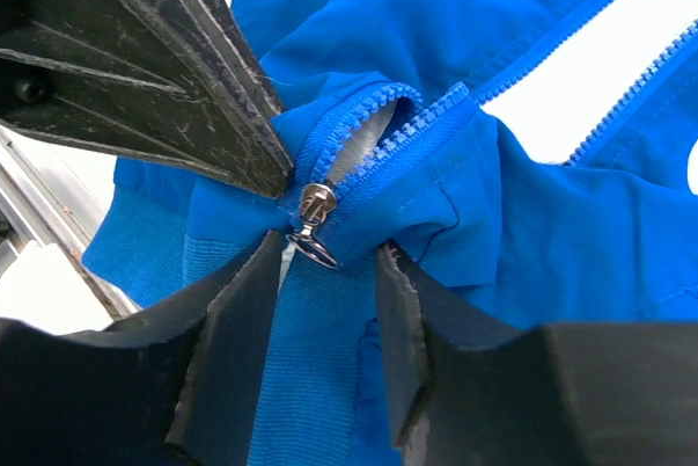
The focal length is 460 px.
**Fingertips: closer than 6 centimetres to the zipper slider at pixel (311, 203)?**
yes

